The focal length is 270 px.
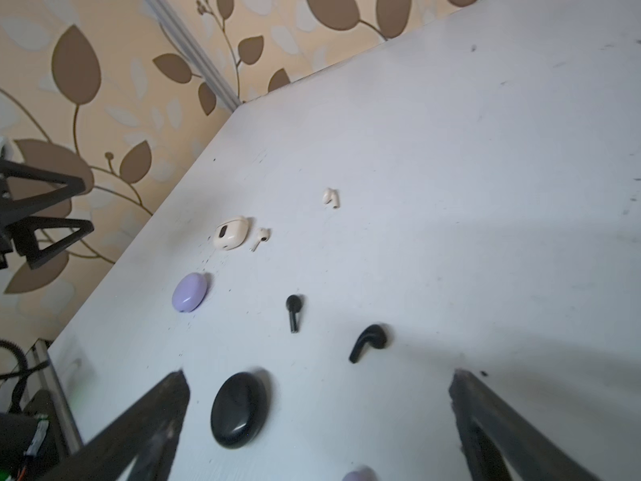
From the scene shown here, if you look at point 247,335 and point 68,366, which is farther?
point 68,366

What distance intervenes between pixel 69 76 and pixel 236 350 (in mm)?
693

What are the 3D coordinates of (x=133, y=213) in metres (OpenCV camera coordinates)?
(-0.469, -0.065, 0.673)

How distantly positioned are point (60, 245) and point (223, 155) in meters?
0.35

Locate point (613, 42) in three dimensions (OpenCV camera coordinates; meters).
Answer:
(0.266, -0.169, 0.240)

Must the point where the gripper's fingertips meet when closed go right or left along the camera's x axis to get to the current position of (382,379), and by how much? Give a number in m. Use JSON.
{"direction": "right", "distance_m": 0.044}

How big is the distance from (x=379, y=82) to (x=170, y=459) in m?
0.48

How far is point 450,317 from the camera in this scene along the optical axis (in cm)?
18.6

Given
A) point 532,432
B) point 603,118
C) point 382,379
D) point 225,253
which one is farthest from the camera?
point 225,253

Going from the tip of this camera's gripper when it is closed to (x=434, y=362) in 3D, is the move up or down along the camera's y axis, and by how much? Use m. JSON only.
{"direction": "down", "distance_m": 0.026}

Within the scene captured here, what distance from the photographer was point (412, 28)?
1.639ft

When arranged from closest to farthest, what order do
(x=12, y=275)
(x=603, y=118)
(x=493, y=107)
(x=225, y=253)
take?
(x=603, y=118) < (x=493, y=107) < (x=225, y=253) < (x=12, y=275)

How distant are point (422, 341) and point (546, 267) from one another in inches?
3.51

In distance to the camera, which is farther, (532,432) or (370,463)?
(370,463)

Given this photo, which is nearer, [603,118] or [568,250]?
[568,250]

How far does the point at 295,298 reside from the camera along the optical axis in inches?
10.06

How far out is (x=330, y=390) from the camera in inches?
7.90

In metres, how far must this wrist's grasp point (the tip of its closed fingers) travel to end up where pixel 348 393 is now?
0.11

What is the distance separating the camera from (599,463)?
0.402ft

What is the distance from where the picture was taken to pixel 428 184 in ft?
0.85

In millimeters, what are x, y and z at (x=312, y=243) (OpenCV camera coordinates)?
(-8, 3, 298)

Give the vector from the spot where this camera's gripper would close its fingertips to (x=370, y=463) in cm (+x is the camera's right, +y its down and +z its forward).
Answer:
(3.2, 7.7, 7.0)

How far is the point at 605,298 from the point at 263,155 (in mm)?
477

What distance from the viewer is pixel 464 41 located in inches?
14.47

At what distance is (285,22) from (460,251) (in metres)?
0.63

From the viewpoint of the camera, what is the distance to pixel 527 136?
23.3 centimetres

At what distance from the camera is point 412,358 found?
18.4 cm
